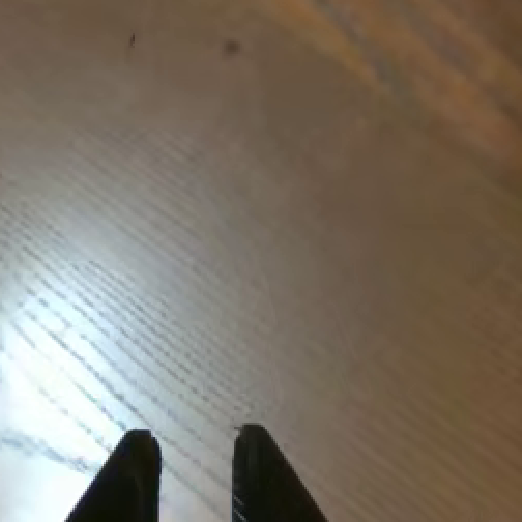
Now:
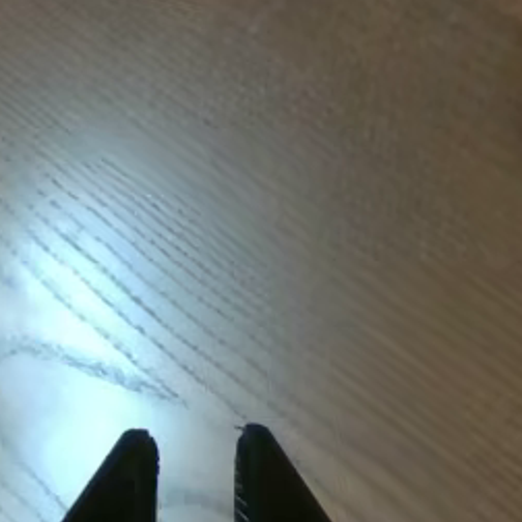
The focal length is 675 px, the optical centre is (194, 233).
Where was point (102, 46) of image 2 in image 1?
[94, 157]
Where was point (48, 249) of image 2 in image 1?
[35, 345]
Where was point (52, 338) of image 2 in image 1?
[35, 432]
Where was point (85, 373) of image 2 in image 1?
[67, 467]
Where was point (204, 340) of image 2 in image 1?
[183, 437]
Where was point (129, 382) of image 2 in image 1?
hidden
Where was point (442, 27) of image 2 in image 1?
[407, 152]
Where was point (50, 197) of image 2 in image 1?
[39, 296]
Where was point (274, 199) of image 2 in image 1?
[252, 304]
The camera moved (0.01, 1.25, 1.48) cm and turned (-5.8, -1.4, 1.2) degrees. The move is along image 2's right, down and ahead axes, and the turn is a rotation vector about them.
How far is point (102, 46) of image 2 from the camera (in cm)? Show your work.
Same point in image 1: (94, 157)
Lens distortion: small
With the camera's turn undone = (94, 157) rotated by (5.8, 1.4, -1.2) degrees = (107, 89)
Shift in y = 89 - 46 = 43 px
Pixels from centre = 89 - 233 = -144 px
Depth = (focal length * move down - pixels from centre * move ahead) / shift = (675 * 1.25 - (-144) * 1.48) / 43 = (843.75 - (-213.12)) / 43 = 1056.87 / 43 = 24.6 cm
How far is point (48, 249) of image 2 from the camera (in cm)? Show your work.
Same point in image 1: (35, 345)
Lens distortion: small
With the camera's turn undone = (35, 345) rotated by (5.8, 1.4, -1.2) degrees = (56, 278)
Shift in y = 278 - 249 = 29 px
Pixels from centre = 278 - 233 = 45 px
Depth = (focal length * move down - pixels from centre * move ahead) / shift = (675 * 1.25 - 45 * 1.48) / 29 = (843.75 - 66.6) / 29 = 777.15 / 29 = 26.8 cm
